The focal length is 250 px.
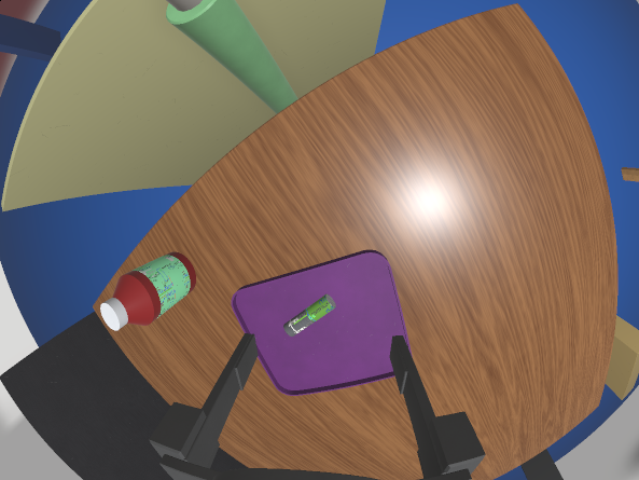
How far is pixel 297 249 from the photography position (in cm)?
27.5

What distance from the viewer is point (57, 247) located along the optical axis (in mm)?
1228

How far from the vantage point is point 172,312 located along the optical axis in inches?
12.45

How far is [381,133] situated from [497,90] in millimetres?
161

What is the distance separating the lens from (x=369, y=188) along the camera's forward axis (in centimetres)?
25.3

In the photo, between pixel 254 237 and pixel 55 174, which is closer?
pixel 254 237

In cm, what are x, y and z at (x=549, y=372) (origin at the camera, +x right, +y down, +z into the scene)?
(42.4, 24.4, 28.1)

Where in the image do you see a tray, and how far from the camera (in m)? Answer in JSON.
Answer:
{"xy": [334, 338], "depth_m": 0.292}

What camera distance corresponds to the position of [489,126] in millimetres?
220

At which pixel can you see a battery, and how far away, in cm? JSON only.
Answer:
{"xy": [309, 315], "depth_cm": 26.8}

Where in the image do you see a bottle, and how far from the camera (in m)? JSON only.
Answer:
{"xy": [149, 291], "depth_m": 0.210}

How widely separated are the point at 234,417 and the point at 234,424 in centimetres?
2.4

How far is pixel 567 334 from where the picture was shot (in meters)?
0.262

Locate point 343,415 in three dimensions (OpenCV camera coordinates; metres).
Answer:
(0.036, 0.275, 0.329)

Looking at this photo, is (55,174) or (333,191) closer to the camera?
(333,191)

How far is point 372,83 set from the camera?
22.7 cm

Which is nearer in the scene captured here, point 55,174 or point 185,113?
point 55,174

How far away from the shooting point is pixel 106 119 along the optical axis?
0.320 metres

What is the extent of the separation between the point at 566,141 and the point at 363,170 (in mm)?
296

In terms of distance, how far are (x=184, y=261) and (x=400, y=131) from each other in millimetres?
291
